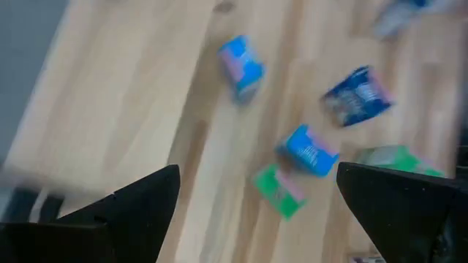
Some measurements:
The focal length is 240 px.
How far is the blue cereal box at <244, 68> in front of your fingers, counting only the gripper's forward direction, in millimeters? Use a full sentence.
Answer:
In the pointing direction, the distance still to close between the jaws and the blue cereal box at <244, 68> is 271 mm.
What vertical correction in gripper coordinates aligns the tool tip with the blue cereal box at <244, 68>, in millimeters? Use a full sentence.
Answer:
For the arm to point straight at the blue cereal box at <244, 68>, its up/down shift in the tool frame is 26 mm up.
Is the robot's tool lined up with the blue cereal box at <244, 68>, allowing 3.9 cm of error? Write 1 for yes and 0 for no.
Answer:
1
